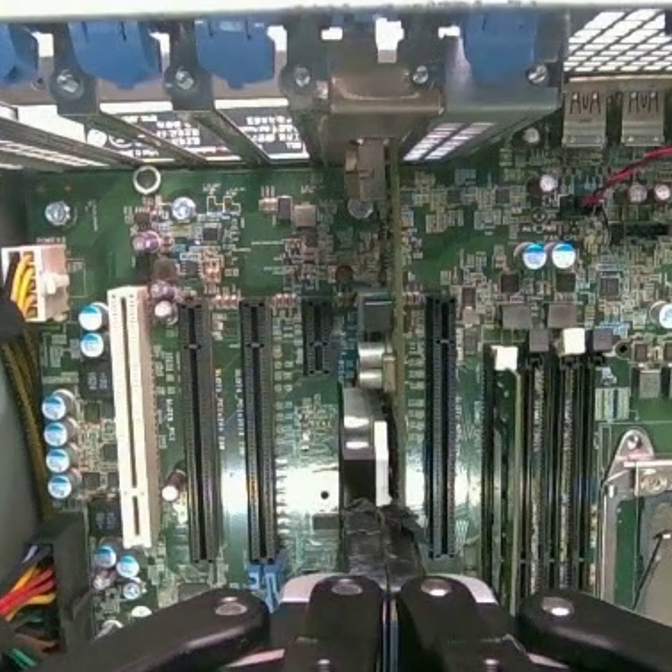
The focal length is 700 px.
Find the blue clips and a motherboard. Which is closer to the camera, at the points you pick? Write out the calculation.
Blue clips: at (113, 52), depth: about 10.9 cm
Motherboard: at (630, 237), depth: about 22.9 cm
Depths: 10.9 < 22.9
Answer: blue clips
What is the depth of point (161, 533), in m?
0.243
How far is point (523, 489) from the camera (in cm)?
24.1
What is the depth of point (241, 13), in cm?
8.3
